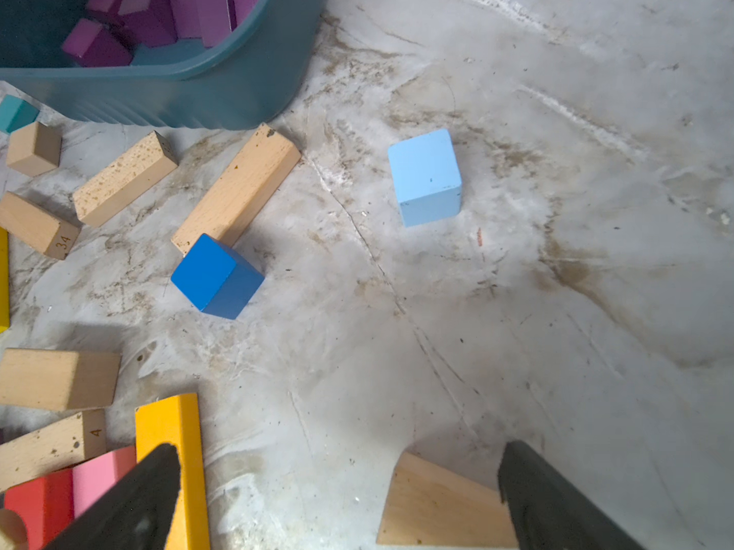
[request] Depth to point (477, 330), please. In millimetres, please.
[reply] about 167 millimetres
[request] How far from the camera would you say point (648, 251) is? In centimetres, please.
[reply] about 16 centimetres
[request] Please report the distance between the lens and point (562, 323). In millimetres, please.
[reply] about 161 millimetres
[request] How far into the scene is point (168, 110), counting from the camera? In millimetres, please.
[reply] about 208 millimetres
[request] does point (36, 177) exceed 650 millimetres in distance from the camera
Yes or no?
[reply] no
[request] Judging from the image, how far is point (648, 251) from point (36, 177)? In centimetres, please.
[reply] about 41 centimetres
